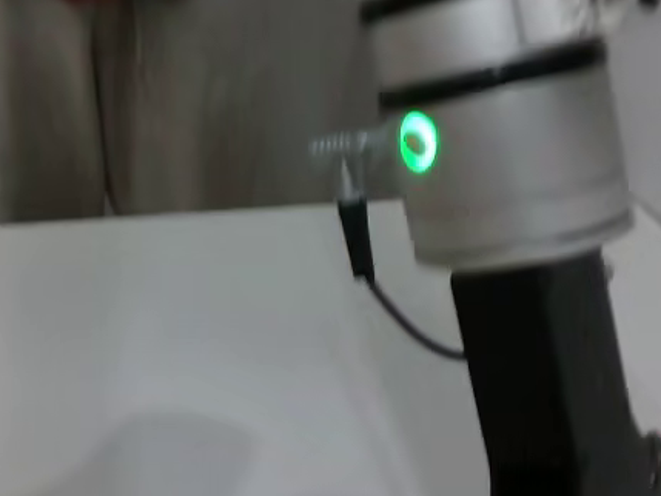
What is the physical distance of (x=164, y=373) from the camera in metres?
0.530

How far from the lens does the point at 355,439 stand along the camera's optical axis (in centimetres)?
48.9

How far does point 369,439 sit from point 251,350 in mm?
100

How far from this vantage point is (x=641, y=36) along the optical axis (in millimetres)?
721

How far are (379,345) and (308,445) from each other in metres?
0.100

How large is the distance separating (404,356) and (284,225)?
0.175 metres

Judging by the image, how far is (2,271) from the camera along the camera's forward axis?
2.014 feet

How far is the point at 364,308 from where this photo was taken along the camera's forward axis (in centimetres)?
59.8

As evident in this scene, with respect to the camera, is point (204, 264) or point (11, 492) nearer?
point (11, 492)

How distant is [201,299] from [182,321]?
0.027m

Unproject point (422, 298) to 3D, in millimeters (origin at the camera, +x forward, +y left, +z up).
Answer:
(612, -60, -33)

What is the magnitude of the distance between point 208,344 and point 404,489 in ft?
0.519

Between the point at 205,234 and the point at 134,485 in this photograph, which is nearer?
the point at 134,485

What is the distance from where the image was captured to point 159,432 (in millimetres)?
486

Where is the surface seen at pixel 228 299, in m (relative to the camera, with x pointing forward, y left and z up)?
(0.600, 0.066, -0.033)

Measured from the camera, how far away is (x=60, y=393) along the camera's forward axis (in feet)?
1.669

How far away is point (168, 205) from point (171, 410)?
1.784 feet

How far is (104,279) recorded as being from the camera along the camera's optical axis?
0.613 metres

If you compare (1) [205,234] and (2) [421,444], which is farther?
(1) [205,234]

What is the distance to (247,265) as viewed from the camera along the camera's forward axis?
63.7 cm

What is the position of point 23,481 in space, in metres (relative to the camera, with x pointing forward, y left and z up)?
(0.451, 0.150, -0.114)
